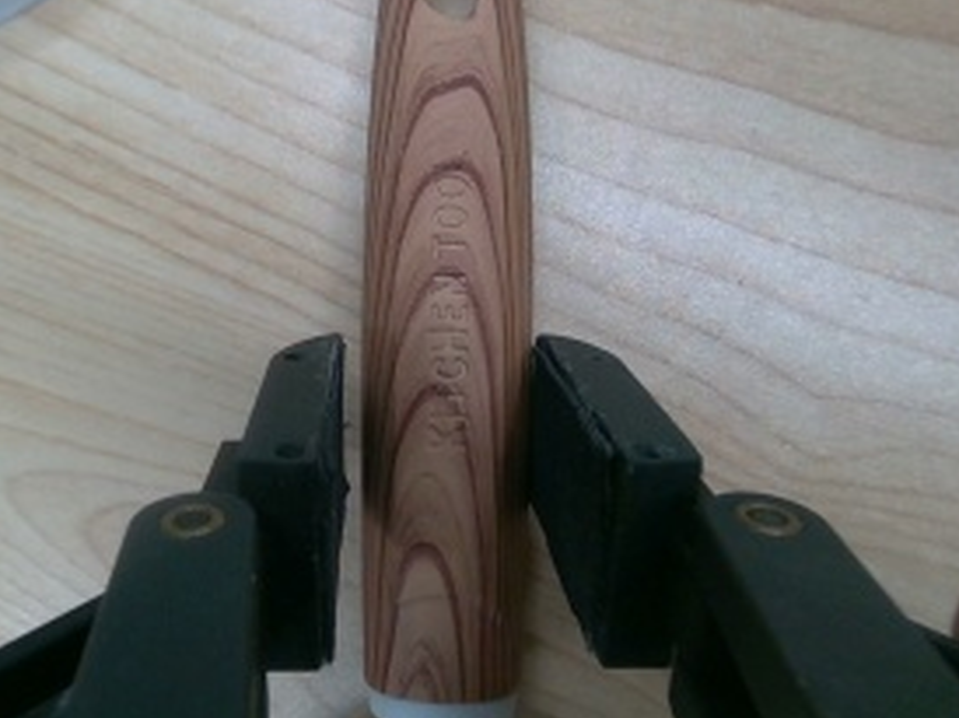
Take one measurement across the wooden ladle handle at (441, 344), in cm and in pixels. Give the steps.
Actual span ≈ 2.0 cm
Opposite edges: (362, 344), (526, 344)
Apparent span = 526 - 362 = 164 px
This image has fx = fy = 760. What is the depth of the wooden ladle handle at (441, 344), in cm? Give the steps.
Distance = focal length × actual span / apparent span = 760 × 2.0 / 164 = 9.3 cm
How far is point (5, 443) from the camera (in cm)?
12.6
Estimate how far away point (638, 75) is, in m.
0.113
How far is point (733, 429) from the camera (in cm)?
11.1
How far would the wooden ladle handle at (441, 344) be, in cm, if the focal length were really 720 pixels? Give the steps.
Distance = focal length × actual span / apparent span = 720 × 2.0 / 164 = 8.8 cm
